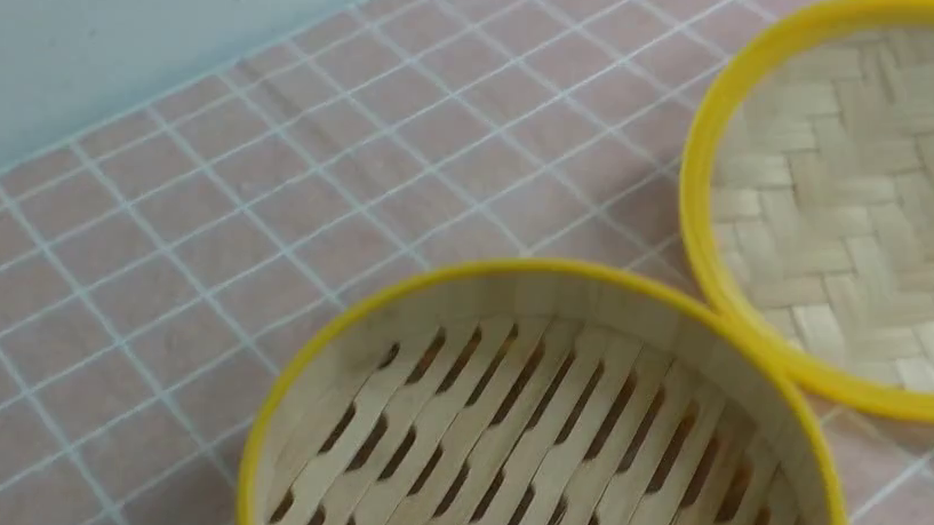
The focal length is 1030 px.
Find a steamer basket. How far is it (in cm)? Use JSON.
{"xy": [533, 445], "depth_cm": 43.5}
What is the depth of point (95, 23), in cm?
55.6
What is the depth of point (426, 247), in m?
0.535
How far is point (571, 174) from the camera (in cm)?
56.3
